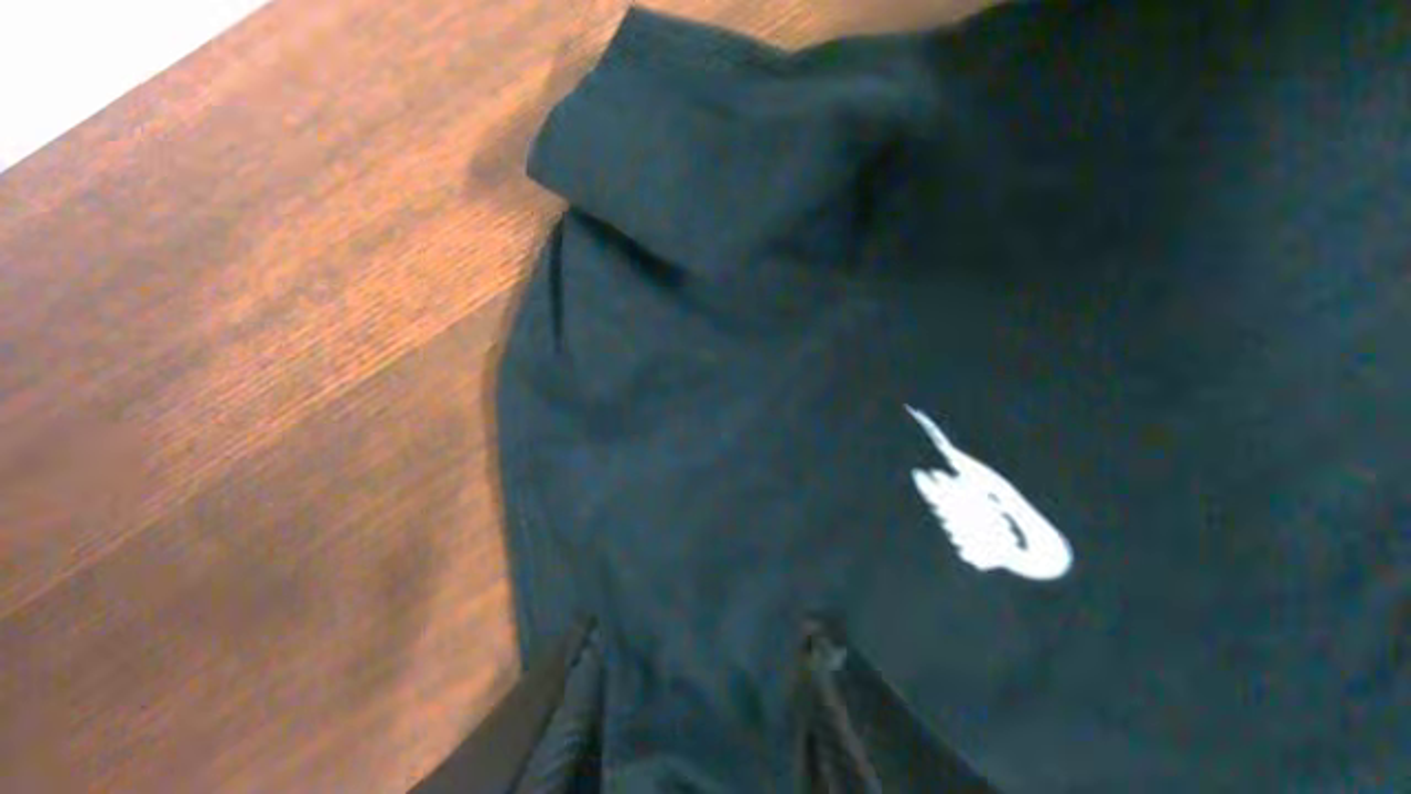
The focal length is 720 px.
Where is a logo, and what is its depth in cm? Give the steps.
Pixel: (986, 519)
Edges: (943, 533), (1003, 474)
Span in the image = √((1003 - 943)² + (533 - 474)²) = 84 px
Actual span ≈ 2.2 cm
Depth = focal length × actual span / span in the image = 720 × 2.2 / 84 = 18.9 cm
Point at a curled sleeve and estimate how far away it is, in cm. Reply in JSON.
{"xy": [706, 133], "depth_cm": 21.9}
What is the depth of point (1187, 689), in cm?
17.3
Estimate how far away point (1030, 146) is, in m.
0.207
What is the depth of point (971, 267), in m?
0.202
